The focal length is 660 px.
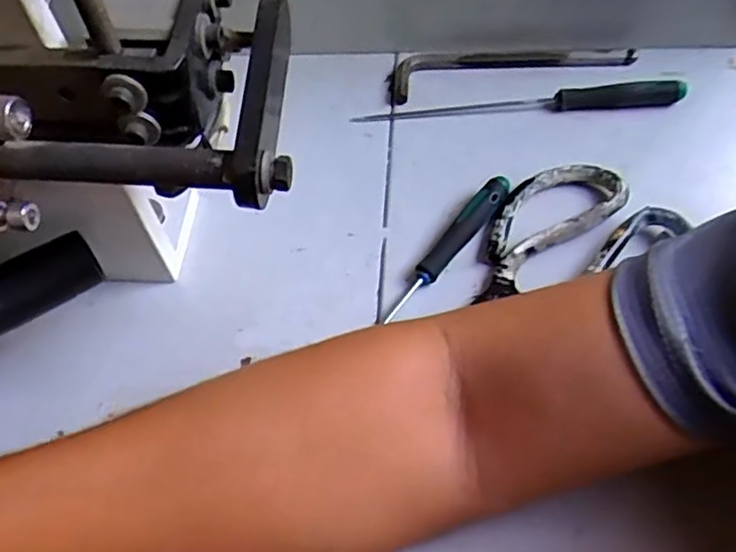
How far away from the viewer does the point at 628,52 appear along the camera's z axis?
47.5 centimetres

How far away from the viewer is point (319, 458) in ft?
0.863

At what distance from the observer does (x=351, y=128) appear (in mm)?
482

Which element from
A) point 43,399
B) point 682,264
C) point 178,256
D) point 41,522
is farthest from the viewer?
point 178,256

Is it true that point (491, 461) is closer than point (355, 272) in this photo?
Yes

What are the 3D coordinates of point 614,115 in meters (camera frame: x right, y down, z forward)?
(0.168, -0.109, 0.451)

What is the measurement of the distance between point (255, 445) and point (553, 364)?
0.402 ft

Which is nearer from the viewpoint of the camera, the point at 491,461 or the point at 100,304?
the point at 491,461

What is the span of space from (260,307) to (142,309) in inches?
2.74

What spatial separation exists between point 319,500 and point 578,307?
0.130 m

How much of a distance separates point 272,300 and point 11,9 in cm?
20.7

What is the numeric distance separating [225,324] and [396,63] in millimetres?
247

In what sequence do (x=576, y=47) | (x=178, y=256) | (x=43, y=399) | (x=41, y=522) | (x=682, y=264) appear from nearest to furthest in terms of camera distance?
(x=41, y=522) → (x=682, y=264) → (x=43, y=399) → (x=178, y=256) → (x=576, y=47)

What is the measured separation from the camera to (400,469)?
0.275 metres

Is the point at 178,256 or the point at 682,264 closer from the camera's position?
the point at 682,264

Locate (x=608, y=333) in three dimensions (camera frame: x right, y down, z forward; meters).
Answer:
(0.093, 0.022, 0.257)

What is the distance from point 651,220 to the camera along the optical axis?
0.398 metres

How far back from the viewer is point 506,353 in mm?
275

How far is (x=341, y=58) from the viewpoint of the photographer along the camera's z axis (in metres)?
0.522

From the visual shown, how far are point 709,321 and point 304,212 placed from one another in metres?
0.262

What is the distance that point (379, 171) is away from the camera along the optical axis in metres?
0.456

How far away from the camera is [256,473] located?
25.5 cm

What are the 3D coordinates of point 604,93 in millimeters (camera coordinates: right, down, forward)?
(162, -125, 454)
